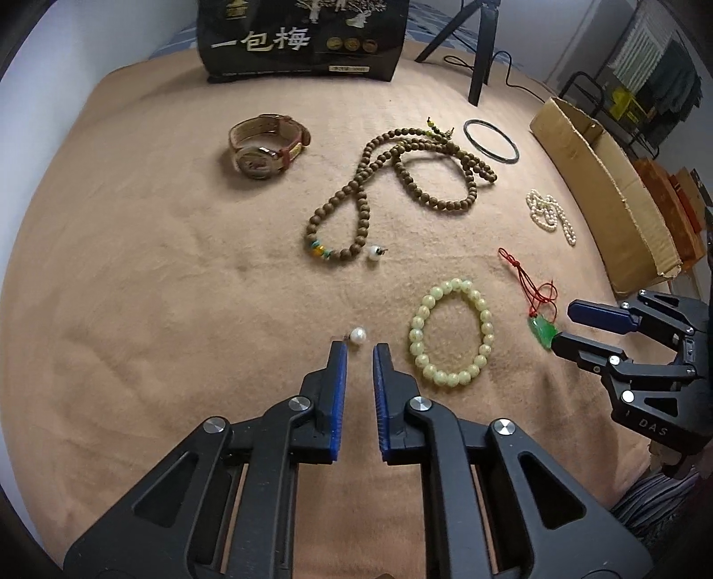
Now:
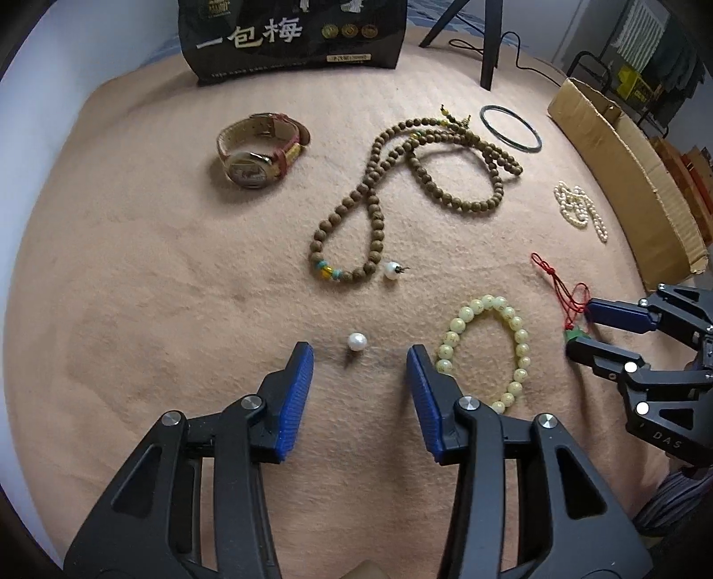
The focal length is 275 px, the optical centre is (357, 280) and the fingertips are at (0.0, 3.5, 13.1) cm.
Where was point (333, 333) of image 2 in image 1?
[322, 300]
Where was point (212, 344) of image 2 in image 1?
[214, 306]
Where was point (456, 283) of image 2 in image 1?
[429, 267]
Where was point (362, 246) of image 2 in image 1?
[350, 232]
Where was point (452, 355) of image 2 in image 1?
[423, 326]
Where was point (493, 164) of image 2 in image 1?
[470, 171]
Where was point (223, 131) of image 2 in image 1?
[234, 126]
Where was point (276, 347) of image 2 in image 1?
[272, 309]
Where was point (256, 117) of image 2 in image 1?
[264, 117]
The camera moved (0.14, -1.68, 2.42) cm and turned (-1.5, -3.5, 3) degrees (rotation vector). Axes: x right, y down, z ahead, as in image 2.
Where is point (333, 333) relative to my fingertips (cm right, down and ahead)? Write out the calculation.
Match in image 1: (322, 300)
Lens distortion: small
Without the rotation = (322, 300) rotated by (1.5, 3.5, -3) degrees = (340, 294)
Parallax in y = 294 - 333 = -39 px
Pixels from centre = 294 - 280 = 14 px
Depth = (focal length * move down - pixels from centre * move ahead) / parallax = (275 * (-1.68) - 14 * 2.42) / (-39) = (-462 - 33.88) / (-39) = -495.88 / (-39) = 12.7 cm
Right of the camera = (x - centre x) * depth / focal length = (333 - 357) * 12.7 / 275 = -1.1 cm
Down from the camera = (y - centre y) * depth / focal length = (333 - 280) * 12.7 / 275 = 2.4 cm
Offset = (right, down, depth) - fingertips = (-1.1, 2.4, 12.7) - (0.0, 3.5, 13.1) = (-1.1, -1.1, -0.4) cm
Between the fingers? maybe
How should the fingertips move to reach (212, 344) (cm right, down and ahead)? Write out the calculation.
Match in image 1: (214, 306)
Lens distortion: too large to triangulate
Depth ≈ 12.1 cm
Right of the camera ≈ -7.3 cm
Down from the camera ≈ 3.2 cm
Offset = (right, down, depth) - fingertips = (-7.3, 3.2, 12.1) - (0.0, 3.5, 13.1) = (-7.3, -0.3, -1.0) cm
Between the fingers? no
